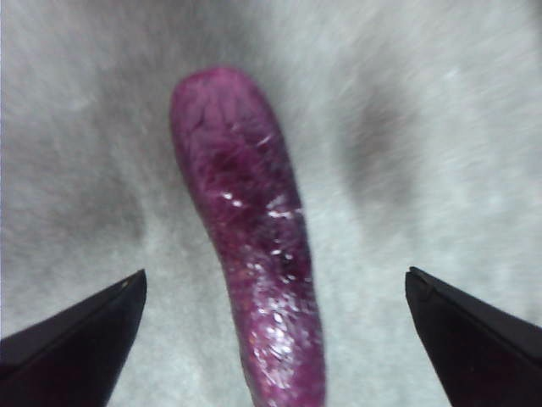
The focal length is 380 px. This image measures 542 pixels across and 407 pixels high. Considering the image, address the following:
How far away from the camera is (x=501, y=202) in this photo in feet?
0.598

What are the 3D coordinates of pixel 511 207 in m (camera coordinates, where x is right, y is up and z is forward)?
(0.111, -0.002, 0.184)

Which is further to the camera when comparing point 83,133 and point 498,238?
point 498,238

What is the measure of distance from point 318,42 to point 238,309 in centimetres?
11.3

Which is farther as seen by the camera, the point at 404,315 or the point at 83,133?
the point at 404,315

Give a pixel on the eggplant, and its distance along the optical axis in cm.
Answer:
[255, 245], 12.7 cm

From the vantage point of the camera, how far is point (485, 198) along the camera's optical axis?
18.1cm

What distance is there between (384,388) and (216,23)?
175 mm

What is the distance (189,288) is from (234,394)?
0.164 ft

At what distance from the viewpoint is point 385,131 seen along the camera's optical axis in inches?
6.69

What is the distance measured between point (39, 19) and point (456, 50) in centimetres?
17.2

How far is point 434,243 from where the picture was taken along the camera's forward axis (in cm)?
17.7

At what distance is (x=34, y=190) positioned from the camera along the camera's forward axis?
146 mm

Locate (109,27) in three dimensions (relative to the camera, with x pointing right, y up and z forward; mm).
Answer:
(-64, 67, 147)

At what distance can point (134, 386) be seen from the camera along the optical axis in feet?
0.515

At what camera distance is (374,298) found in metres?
0.174

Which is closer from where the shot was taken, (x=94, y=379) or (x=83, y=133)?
(x=94, y=379)

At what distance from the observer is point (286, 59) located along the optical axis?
0.160 m
